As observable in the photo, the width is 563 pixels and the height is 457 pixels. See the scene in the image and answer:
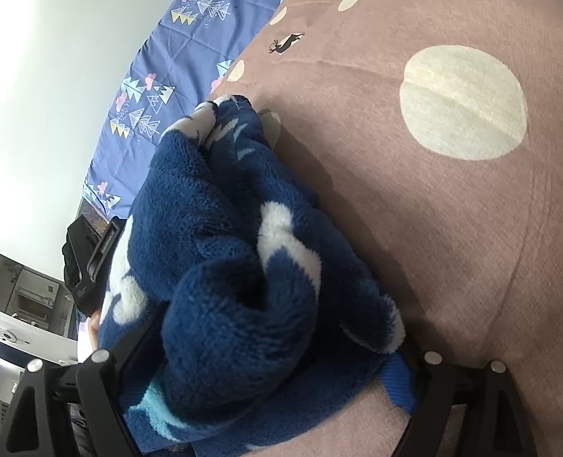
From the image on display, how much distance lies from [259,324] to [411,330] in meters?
0.063

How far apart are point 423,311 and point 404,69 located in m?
0.126

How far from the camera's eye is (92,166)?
40.58 inches

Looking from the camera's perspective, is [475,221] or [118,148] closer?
[475,221]

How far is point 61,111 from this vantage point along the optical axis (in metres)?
0.882

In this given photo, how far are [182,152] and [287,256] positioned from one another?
0.081m

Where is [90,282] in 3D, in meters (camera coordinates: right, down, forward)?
(-0.211, 0.059, 0.222)

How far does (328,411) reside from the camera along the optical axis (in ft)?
0.286

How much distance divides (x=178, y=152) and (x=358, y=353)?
0.419ft

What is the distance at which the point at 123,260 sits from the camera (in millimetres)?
111

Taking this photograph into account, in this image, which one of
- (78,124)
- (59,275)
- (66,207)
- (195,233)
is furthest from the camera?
(59,275)

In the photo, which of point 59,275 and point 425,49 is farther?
point 59,275

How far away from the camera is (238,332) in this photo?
0.069 meters

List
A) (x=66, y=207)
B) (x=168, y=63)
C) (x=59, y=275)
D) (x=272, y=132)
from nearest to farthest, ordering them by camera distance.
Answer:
1. (x=272, y=132)
2. (x=168, y=63)
3. (x=66, y=207)
4. (x=59, y=275)

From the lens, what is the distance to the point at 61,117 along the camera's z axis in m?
0.900

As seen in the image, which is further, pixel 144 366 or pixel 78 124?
pixel 78 124

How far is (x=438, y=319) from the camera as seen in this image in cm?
8.1

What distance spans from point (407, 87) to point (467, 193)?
0.223 ft

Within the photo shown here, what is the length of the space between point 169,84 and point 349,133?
104.4 centimetres

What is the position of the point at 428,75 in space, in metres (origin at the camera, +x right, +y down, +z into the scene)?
(0.078, -0.080, 0.101)

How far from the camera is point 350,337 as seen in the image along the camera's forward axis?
92mm

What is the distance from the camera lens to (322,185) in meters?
0.148

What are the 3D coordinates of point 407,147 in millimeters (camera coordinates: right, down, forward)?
(60, -38, 107)
